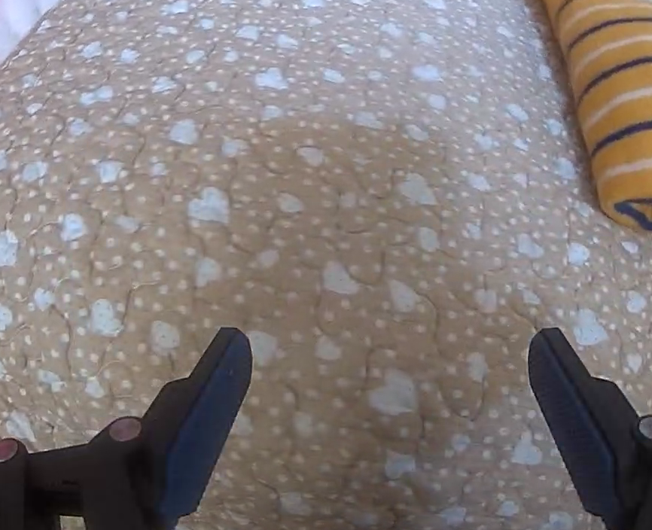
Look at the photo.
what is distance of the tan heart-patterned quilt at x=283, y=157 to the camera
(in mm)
207 mm
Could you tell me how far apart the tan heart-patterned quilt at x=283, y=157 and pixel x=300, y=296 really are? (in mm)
70 mm
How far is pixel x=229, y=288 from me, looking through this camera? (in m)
0.171 m
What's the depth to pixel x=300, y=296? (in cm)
17.3 cm
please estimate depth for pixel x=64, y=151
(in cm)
18.7 cm
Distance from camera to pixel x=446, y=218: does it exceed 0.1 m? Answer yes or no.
yes
